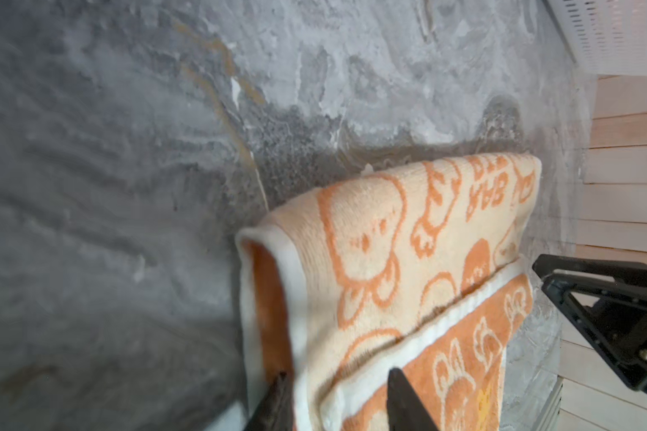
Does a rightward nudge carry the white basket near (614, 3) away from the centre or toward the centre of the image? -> away from the centre
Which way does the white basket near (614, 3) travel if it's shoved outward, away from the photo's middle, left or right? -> right
